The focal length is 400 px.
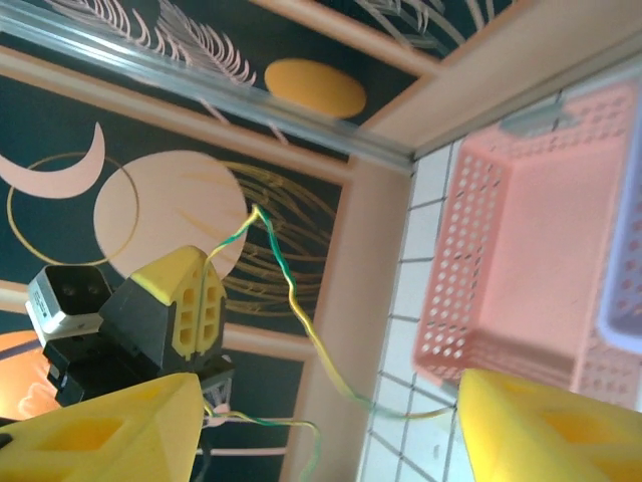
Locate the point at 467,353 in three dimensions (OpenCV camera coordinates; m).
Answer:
(0.183, 0.135, 0.491)

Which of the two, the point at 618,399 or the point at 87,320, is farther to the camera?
the point at 618,399

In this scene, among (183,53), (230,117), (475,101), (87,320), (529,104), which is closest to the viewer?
(87,320)

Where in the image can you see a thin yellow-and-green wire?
(291, 290)

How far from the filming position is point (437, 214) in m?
0.648

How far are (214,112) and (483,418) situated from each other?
0.728m

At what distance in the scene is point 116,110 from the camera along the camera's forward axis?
66.3 cm

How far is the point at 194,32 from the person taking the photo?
1.915 feet

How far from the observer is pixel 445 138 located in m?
0.690

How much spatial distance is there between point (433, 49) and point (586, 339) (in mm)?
396

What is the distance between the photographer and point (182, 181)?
69.2cm

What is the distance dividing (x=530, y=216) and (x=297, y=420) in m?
0.529

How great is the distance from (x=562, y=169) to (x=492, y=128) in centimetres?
9.0

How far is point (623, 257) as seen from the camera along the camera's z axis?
0.284 meters

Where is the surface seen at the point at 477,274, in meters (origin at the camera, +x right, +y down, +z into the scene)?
(0.199, 0.037, 0.500)

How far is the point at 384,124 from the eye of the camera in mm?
736

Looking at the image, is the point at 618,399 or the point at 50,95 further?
the point at 50,95

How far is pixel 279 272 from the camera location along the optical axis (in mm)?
738
